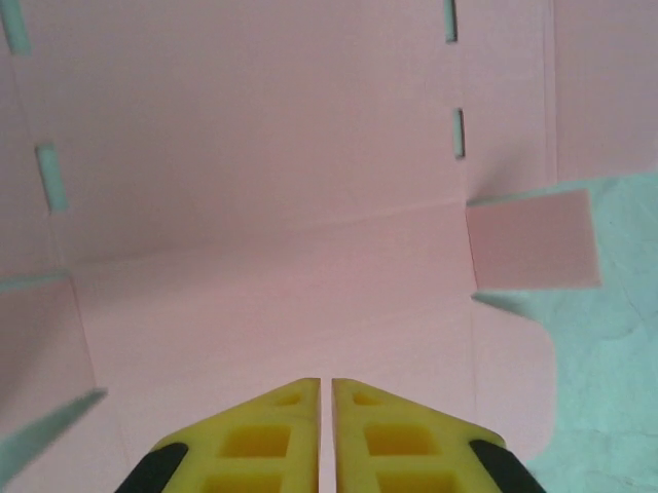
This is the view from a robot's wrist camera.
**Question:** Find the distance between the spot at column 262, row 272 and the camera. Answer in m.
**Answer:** Estimated at 0.145 metres.

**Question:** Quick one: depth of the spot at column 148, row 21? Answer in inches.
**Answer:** About 4.9 inches from the camera.

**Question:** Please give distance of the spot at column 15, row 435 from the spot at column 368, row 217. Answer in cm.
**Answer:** About 13.7 centimetres, straight-line.

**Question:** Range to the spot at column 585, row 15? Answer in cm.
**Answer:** Roughly 18.0 centimetres from the viewpoint.

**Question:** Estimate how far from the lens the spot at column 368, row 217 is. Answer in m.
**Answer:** Roughly 0.156 metres.

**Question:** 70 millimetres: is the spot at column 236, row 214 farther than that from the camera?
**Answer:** Yes.

